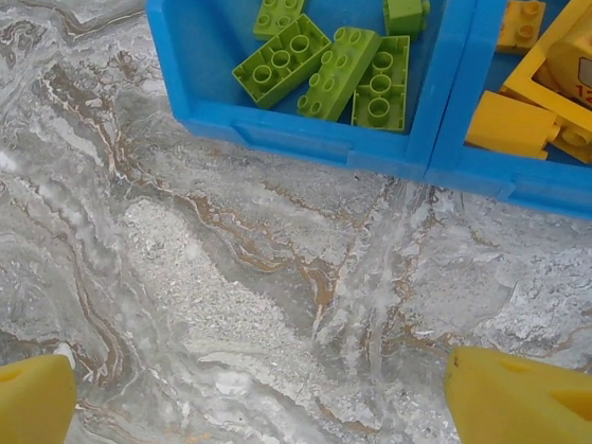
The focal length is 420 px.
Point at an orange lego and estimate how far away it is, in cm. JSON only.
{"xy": [520, 32], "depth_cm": 25.2}
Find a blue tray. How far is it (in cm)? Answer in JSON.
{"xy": [204, 0], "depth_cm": 24.1}
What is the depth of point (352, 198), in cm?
27.4
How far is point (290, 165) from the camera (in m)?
0.29
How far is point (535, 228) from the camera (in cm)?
24.2
